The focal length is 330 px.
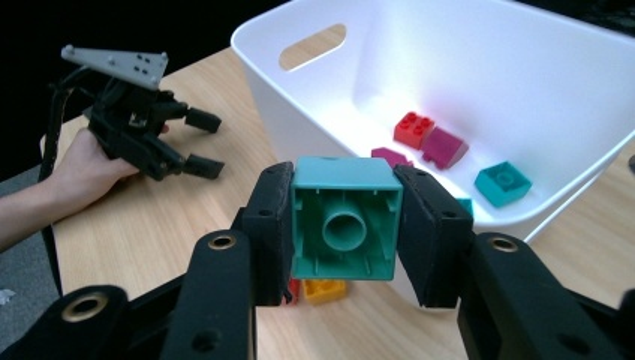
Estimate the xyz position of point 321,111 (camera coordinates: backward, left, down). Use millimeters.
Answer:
(-387, -6, -82)

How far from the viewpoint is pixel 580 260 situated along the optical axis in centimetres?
26.3

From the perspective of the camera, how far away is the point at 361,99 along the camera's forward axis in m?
0.402

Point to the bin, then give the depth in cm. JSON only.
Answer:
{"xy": [315, 98], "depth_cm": 37.0}

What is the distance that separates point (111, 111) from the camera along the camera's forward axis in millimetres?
310

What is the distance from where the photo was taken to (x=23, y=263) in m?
1.123

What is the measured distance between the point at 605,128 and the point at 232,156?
0.344 m

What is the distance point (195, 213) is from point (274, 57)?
7.08 inches

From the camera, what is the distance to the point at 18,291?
106.1cm

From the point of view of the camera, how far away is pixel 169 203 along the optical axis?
0.359 metres

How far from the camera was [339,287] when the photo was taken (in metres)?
0.258

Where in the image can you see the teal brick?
(345, 218)

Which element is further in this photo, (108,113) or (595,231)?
(108,113)

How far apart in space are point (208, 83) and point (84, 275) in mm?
312

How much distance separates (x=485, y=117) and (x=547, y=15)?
0.326 ft

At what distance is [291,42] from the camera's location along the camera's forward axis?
1.025 ft

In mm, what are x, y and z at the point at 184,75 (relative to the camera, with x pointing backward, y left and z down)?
(-525, 212, -171)

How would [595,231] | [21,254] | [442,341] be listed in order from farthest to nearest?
1. [21,254]
2. [595,231]
3. [442,341]

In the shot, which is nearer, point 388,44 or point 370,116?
point 388,44
